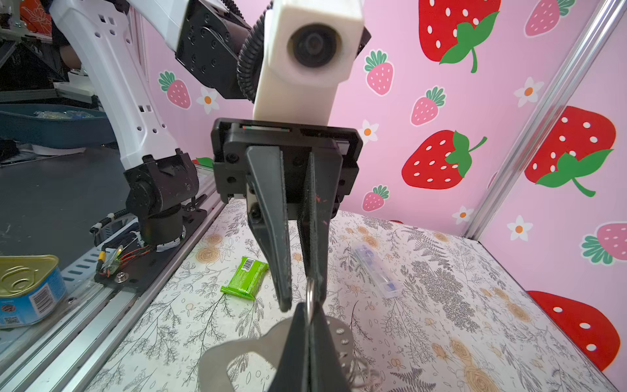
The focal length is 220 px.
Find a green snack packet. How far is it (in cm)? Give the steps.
Position in the image: (245, 283)
Opposite edges: (236, 295), (252, 258)
Apparent size = sqrt((252 - 236)^2 + (295 - 258)^2) = 40 px
True size ≈ 6.4 cm
Depth = focal length * true size / apparent size = 220 * 6.4 / 40 = 35.2 cm
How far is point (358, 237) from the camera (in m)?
0.538
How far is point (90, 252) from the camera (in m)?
0.342
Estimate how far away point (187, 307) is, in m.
0.307
